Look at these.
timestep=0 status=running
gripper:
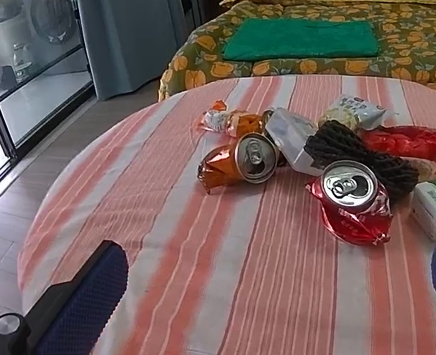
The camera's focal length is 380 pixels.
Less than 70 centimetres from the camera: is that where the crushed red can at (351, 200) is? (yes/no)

Yes

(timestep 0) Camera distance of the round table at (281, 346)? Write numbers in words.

Twenty-six centimetres

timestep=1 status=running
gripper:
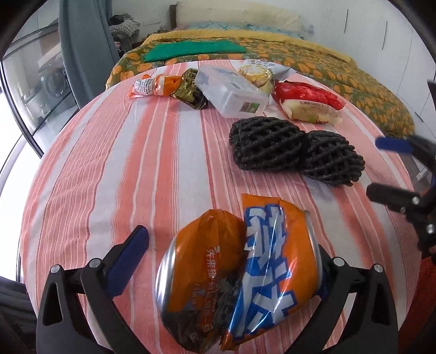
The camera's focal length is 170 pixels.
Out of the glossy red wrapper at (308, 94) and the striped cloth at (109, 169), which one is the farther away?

The glossy red wrapper

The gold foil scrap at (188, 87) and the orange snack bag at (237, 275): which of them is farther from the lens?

The gold foil scrap

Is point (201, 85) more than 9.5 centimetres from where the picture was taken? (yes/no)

Yes

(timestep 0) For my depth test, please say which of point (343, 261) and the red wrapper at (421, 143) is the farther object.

The red wrapper at (421, 143)

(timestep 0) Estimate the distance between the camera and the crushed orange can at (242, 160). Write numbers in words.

Forty-one centimetres

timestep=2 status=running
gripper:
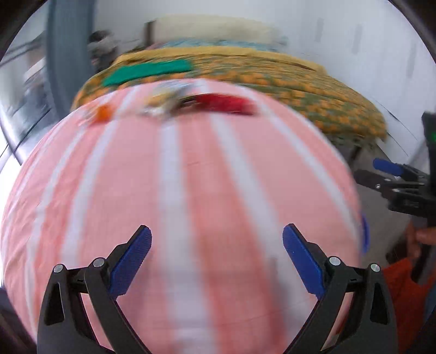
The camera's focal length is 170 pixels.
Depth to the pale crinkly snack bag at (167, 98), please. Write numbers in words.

Twenty-five centimetres

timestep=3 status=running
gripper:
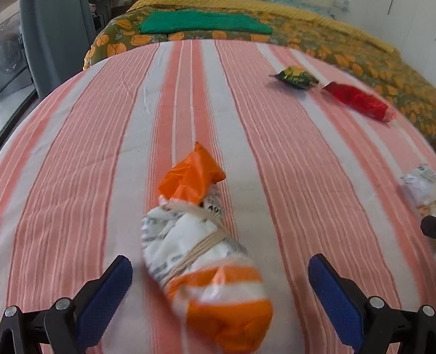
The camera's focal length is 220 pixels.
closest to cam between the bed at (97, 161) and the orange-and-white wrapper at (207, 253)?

The orange-and-white wrapper

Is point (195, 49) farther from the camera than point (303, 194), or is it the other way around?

Point (195, 49)

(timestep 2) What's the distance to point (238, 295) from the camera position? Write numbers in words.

Eleven centimetres

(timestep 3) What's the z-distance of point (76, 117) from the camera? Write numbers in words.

Twenty centimetres

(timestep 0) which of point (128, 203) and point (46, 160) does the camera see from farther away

Point (46, 160)

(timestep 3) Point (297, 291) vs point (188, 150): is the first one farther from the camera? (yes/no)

No

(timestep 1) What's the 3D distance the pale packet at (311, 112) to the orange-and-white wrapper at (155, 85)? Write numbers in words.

Twenty-three centimetres

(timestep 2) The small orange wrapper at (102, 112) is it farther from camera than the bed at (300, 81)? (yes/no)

No

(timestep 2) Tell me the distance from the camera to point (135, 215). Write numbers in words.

Fifteen centimetres

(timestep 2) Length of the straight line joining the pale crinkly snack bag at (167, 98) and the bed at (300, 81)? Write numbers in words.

Sixty-four centimetres

